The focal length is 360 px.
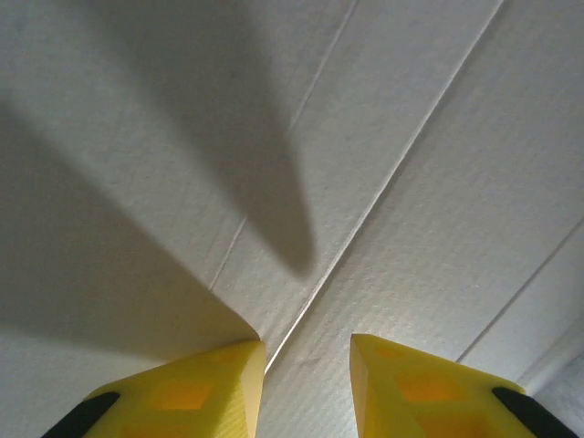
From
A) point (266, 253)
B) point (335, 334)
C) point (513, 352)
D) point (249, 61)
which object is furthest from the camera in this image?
point (513, 352)

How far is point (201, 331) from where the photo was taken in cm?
8.2

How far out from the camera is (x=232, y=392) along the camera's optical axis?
0.063 meters

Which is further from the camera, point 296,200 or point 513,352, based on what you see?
point 513,352

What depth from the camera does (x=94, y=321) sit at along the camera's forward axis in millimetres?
70

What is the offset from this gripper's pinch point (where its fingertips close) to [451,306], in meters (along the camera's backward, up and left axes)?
(-0.021, 0.007, -0.048)

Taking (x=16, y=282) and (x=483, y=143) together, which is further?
(x=483, y=143)

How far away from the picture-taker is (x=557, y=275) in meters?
0.128

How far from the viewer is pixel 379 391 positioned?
62mm

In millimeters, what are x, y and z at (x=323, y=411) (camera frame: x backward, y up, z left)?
(-123, -66, -9)

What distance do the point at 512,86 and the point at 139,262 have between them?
0.084 m

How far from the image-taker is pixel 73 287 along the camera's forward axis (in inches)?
2.55

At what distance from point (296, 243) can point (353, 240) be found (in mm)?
14

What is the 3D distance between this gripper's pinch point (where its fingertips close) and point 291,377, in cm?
1.6

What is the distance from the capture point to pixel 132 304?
0.233 feet

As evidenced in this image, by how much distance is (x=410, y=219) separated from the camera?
8.6 cm

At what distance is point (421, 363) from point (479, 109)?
5.4 cm

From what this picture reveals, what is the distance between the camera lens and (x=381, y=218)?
0.271ft

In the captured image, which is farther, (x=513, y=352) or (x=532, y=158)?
(x=513, y=352)

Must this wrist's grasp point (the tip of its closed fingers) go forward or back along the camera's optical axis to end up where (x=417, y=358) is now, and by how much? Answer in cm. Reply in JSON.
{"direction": "back", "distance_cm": 1.9}

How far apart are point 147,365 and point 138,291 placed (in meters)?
0.023

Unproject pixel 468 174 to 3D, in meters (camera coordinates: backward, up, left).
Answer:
(-0.085, 0.011, -0.041)

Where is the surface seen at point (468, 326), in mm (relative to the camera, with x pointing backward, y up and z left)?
(-125, -37, -60)

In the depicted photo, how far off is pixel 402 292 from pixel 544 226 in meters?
0.050

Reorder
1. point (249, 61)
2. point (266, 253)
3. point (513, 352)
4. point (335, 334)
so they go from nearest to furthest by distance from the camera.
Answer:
point (249, 61) → point (266, 253) → point (335, 334) → point (513, 352)

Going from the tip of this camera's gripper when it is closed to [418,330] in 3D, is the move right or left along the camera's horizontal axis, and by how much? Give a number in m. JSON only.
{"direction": "right", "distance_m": 0.038}

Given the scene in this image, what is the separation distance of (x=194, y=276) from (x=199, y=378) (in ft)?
0.065
